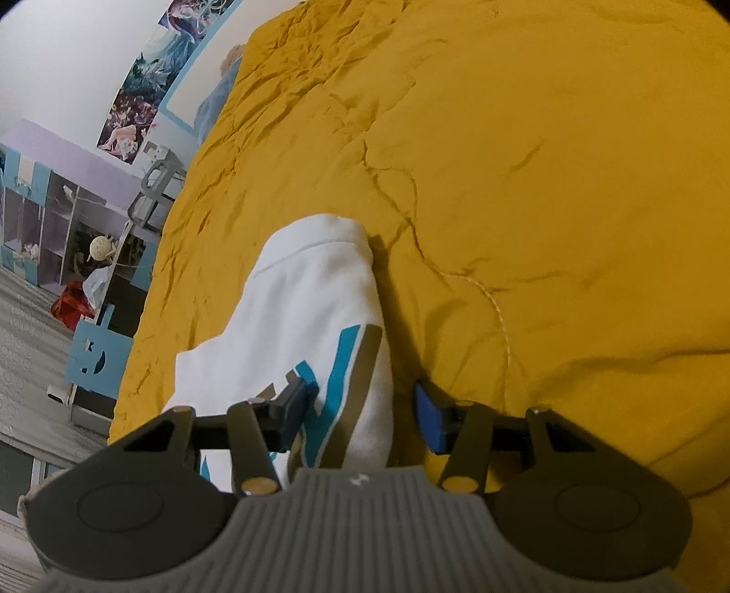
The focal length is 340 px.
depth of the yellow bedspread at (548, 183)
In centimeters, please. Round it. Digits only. 12
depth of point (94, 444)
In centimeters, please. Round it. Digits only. 180
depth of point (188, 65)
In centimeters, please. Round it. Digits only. 121
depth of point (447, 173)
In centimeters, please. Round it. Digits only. 17
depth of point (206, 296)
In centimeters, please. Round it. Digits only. 42
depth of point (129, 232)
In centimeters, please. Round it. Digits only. 153
